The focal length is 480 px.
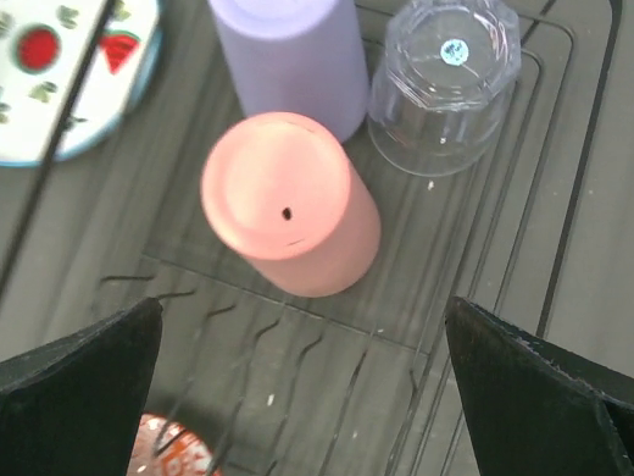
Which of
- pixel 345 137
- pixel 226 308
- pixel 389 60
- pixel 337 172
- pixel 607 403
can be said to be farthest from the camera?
pixel 226 308

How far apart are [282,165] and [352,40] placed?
0.087 m

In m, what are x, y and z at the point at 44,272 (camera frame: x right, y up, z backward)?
(-0.205, -0.026, -0.355)

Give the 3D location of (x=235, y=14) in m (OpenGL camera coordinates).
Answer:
(-0.034, 0.094, -0.201)

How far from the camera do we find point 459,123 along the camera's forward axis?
24.4 centimetres

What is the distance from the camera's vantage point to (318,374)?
32.8 centimetres

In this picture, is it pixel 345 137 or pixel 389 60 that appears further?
pixel 345 137

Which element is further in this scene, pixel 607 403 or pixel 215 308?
pixel 215 308

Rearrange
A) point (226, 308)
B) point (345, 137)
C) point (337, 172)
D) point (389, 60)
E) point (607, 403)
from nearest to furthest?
point (607, 403) < point (337, 172) < point (389, 60) < point (345, 137) < point (226, 308)

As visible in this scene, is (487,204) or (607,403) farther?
(487,204)

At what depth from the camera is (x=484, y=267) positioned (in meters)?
0.327

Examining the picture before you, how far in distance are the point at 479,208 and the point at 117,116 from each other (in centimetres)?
27.0

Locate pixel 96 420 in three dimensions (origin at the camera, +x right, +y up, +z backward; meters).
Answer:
(-0.048, -0.040, -0.104)

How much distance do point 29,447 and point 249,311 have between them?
0.259 metres

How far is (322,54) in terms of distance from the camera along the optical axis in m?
0.213

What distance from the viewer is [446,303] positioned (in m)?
0.326

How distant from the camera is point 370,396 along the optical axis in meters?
0.323

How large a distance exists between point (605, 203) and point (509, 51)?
15.7cm

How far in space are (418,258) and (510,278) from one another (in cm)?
6.3

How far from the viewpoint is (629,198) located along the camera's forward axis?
32.2 centimetres

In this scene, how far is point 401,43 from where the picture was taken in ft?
0.773

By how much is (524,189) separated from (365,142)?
0.116 metres

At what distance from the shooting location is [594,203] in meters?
0.324
